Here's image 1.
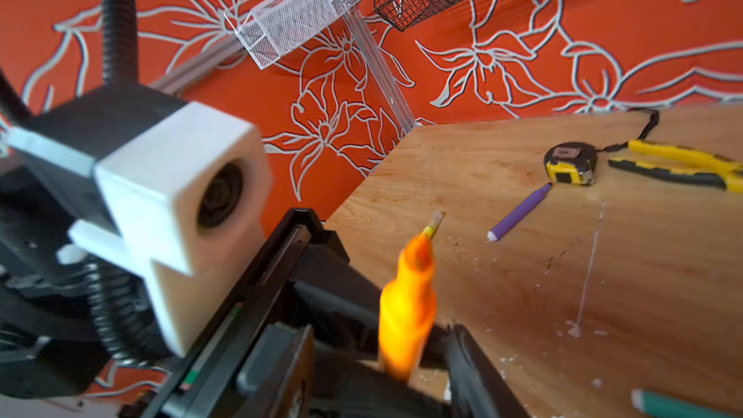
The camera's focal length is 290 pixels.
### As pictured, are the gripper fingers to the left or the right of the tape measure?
left

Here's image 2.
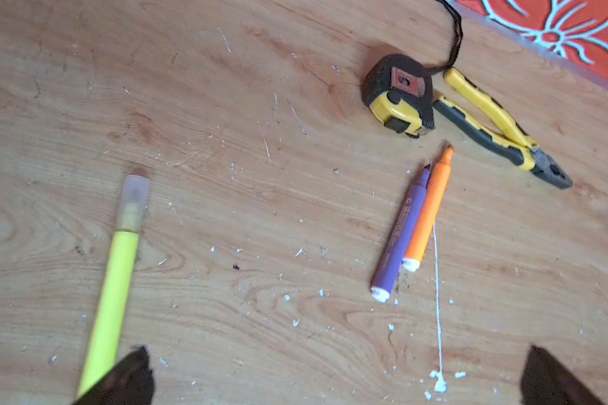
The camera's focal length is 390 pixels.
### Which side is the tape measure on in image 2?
right

